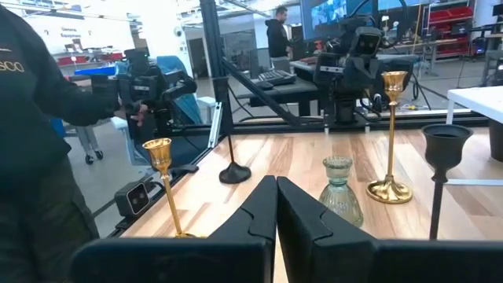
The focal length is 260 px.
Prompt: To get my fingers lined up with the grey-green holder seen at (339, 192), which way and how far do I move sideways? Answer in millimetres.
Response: That's 111 mm right.

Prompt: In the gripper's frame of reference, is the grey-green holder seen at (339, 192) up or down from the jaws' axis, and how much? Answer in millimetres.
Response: Go 134 mm down.

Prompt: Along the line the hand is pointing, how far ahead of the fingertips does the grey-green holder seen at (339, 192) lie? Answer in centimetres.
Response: About 21.3 cm along the axis.

